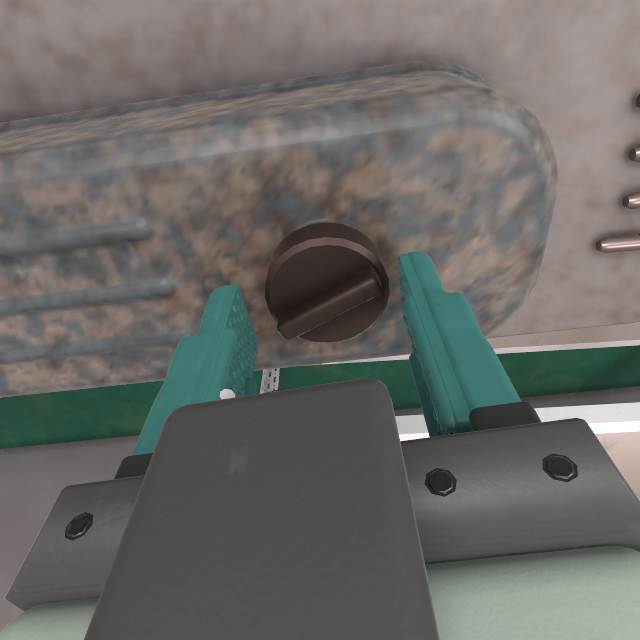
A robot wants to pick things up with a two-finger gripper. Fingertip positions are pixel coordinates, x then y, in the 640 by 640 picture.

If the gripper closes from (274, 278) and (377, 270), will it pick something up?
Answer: No

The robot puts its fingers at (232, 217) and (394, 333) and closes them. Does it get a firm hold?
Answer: Yes

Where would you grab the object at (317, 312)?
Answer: [[240, 279], [411, 269]]

